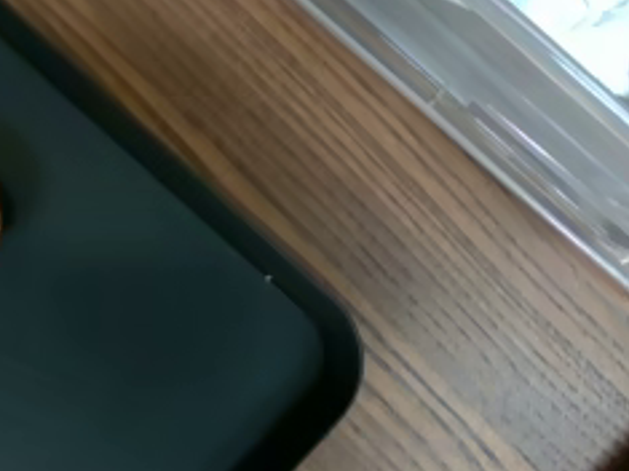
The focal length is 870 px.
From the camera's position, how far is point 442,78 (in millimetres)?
296

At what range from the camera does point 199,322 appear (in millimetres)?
297

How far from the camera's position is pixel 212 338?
29.6 centimetres

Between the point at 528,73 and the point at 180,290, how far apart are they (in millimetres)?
139

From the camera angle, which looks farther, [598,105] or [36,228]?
[36,228]

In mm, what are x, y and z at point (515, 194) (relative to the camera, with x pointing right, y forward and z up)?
(70, 303, 14)

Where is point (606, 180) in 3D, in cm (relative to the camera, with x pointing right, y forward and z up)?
(8.6, 25.6, 1.6)

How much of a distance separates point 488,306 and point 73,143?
0.499 feet

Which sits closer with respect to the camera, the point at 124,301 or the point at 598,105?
the point at 598,105

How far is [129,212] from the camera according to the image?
0.979 ft

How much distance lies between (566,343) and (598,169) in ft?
0.246

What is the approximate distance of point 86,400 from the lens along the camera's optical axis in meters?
0.294

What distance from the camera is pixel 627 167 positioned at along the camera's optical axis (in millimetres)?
223

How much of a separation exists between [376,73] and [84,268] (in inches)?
4.71

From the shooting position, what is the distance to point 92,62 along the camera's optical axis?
0.993 ft

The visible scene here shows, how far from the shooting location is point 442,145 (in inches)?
11.96

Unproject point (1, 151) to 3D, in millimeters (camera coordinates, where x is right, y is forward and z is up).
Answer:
(-106, 299, 28)

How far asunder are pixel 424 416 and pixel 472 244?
62 millimetres

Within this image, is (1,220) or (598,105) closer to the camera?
(598,105)

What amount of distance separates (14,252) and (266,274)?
0.085 m

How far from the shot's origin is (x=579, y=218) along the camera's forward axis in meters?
0.300
